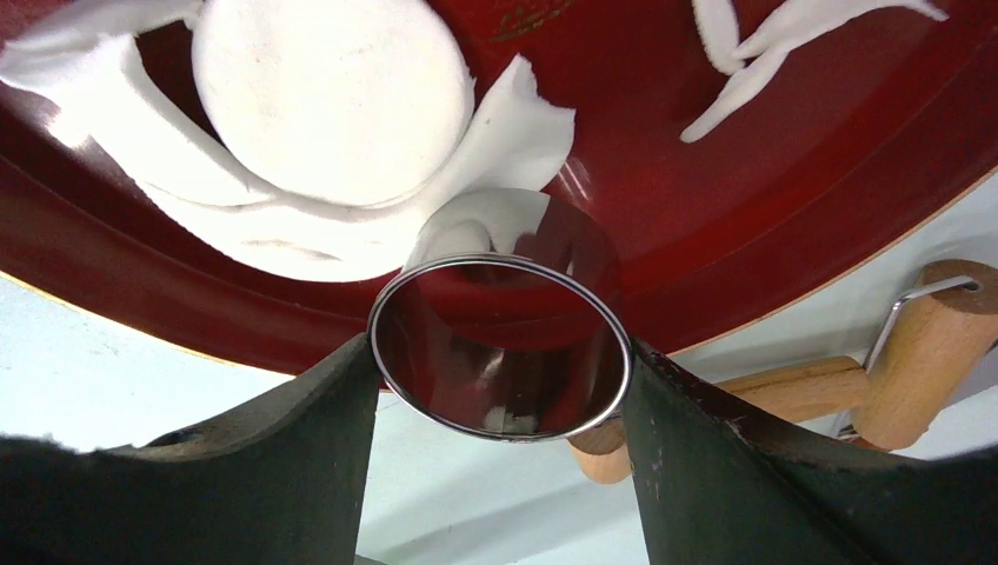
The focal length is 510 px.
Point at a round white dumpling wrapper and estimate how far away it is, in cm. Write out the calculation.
Pixel: (334, 82)
Edges: (203, 102), (473, 102)
Span in pixels = 473 - 203 = 270 px
Actual span ~ 6.8 cm
Distance from the camera = focal length * actual span / span in pixels = 510 * 6.8 / 270 = 12.8 cm
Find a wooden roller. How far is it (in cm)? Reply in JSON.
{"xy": [944, 334], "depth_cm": 19.0}
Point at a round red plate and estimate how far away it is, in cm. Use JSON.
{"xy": [743, 214], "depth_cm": 16.9}
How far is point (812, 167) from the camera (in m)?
0.157
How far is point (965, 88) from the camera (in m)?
0.136
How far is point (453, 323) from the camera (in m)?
0.170
